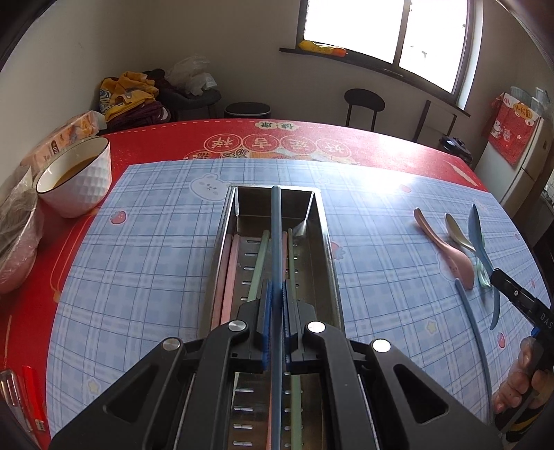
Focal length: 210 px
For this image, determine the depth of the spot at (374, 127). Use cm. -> about 105.1 cm
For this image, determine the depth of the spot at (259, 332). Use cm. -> about 7.5 cm
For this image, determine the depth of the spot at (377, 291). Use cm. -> about 19.1 cm
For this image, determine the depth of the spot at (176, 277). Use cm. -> about 18.4 cm
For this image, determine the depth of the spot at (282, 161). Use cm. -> about 33.3 cm
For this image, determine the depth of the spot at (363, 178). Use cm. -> about 32.6 cm
